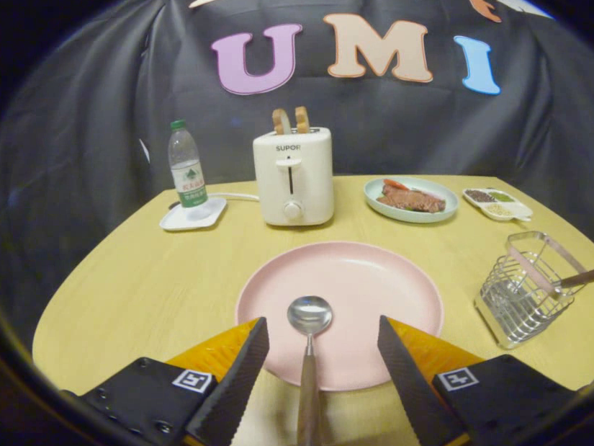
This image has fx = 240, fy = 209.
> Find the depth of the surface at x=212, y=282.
11.7 inches
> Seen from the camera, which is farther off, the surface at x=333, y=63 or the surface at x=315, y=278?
The surface at x=333, y=63
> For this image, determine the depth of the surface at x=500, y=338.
5.4 inches
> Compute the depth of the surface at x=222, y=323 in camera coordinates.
9.1 inches
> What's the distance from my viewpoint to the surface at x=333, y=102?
24.8 inches
